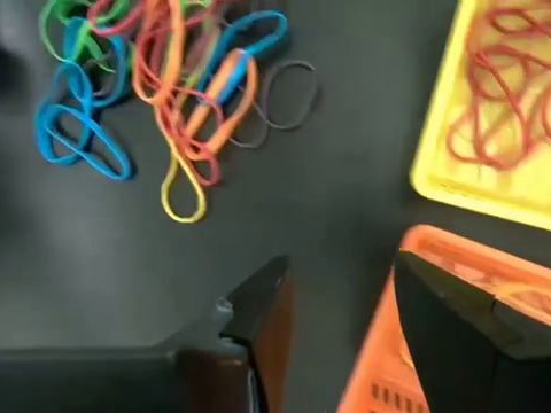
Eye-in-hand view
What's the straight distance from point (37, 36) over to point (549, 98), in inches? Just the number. 13.9
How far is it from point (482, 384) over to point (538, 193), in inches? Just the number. 7.5
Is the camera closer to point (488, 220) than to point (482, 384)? no
